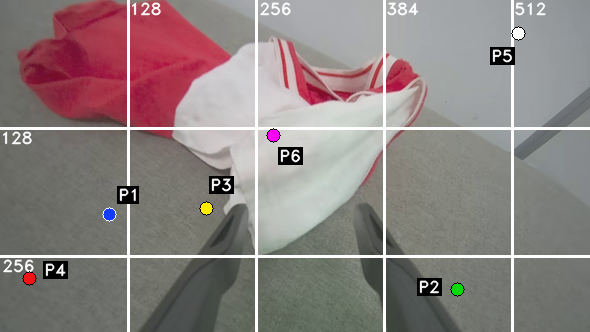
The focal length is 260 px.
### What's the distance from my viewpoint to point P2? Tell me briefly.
Depth: 19.2 centimetres.

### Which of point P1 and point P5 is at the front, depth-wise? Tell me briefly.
It looks like point P1 is nearer.

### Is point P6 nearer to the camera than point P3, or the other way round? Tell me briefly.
Point P6 is in front.

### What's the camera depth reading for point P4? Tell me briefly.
13.9 centimetres or so.

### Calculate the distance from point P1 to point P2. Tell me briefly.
Roughly 25.1 centimetres.

